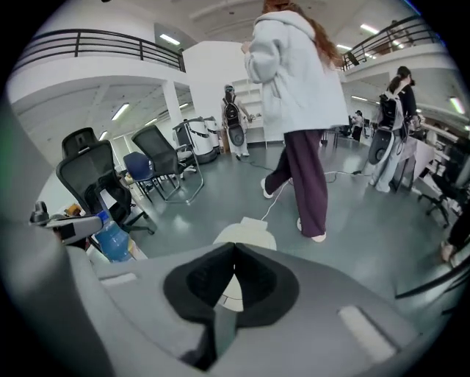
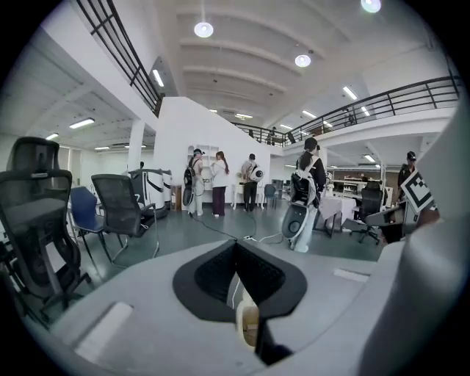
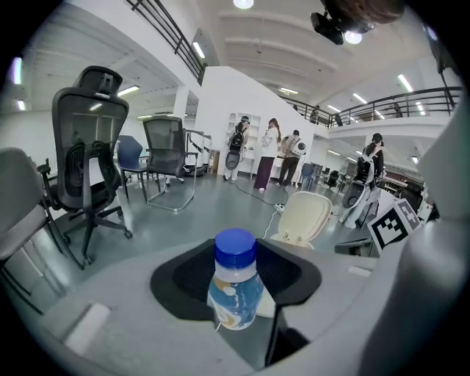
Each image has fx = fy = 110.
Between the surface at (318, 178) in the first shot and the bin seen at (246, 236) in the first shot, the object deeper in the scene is the surface at (318, 178) in the first shot.
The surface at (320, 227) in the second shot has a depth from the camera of 2109 mm.
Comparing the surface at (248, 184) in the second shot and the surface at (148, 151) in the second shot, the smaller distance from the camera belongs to the surface at (248, 184) in the second shot.
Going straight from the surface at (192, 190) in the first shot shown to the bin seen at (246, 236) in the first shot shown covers 1397 mm.
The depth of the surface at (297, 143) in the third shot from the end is 467 mm.
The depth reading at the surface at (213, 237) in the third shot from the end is 885 mm.
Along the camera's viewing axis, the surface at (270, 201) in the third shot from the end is 1127 mm out.
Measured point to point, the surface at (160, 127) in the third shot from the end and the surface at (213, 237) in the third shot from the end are 8051 mm apart.
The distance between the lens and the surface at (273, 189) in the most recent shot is 2652 mm.
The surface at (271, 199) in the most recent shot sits 1991 mm from the camera.
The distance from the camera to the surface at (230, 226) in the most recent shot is 1110 mm.
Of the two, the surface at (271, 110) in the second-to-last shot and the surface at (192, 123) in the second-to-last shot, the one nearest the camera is the surface at (192, 123) in the second-to-last shot.
